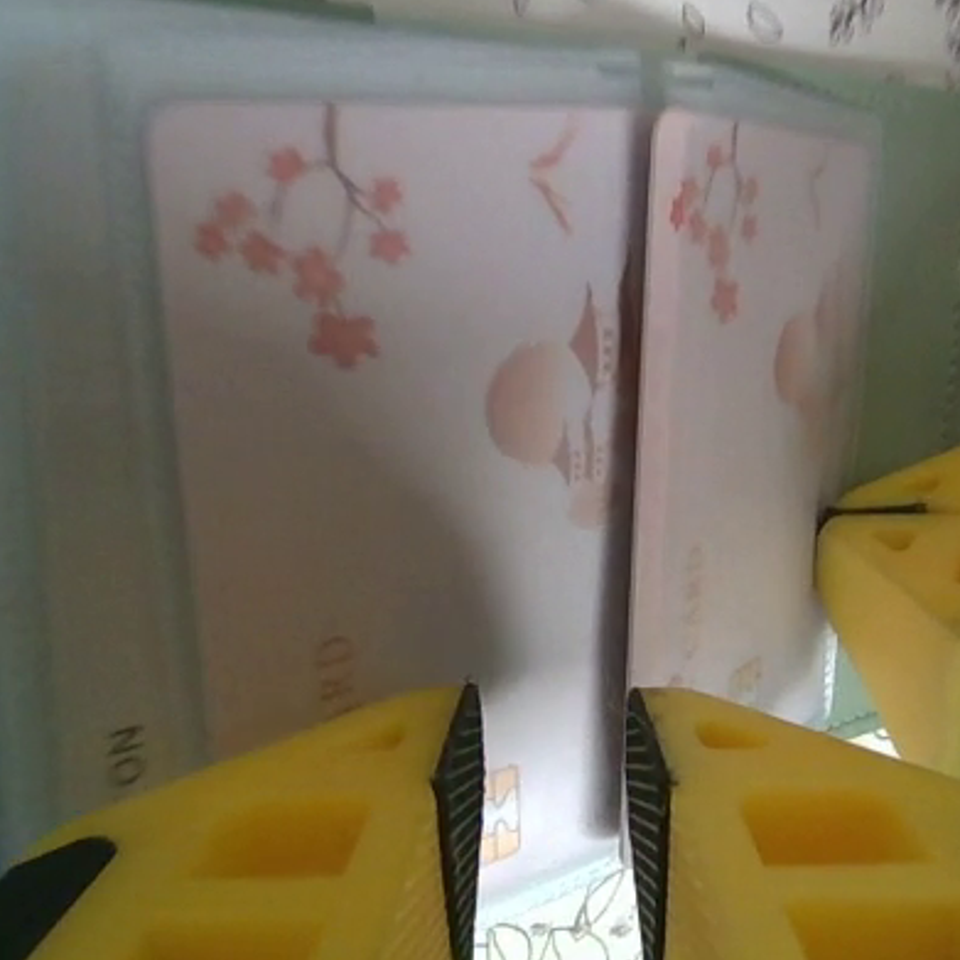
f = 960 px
Operator check: the pale pink card at 394,278 left or right of TCP? Relative to the end effector, the pale pink card at 394,278 falls on the left.
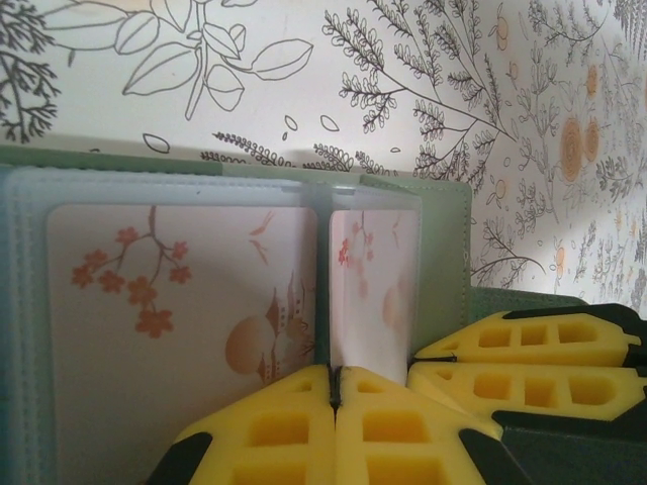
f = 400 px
Operator check: the pink card at 183,305 left or right of TCP? Relative to the end effector, the pink card at 183,305 falls on the left.
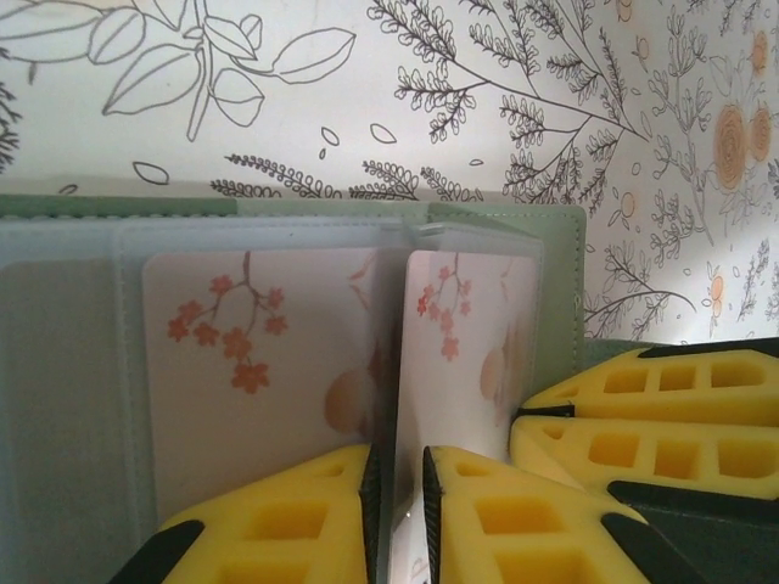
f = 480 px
Operator check: the pink card at 269,341 left or right of TCP? Relative to the end effector, the pink card at 269,341 falls on the left.
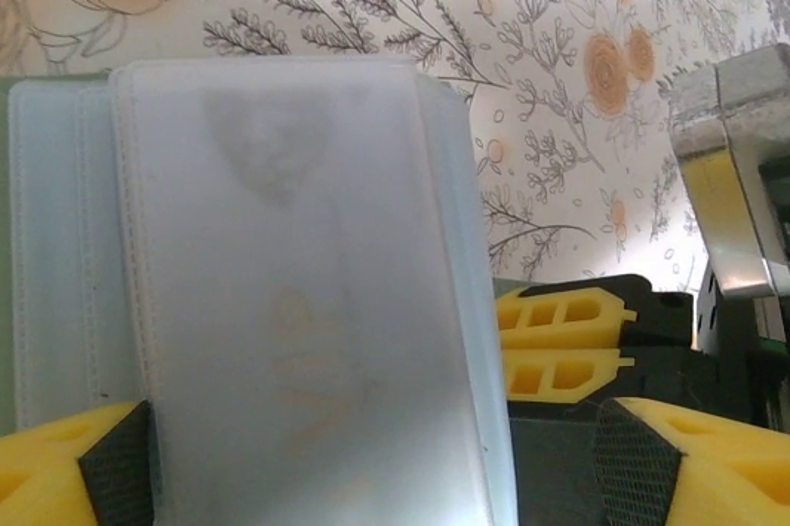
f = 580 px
Operator check: the card holder at 306,329 left or right of TCP? Relative to the end effector, the card holder at 306,329 falls on the left.
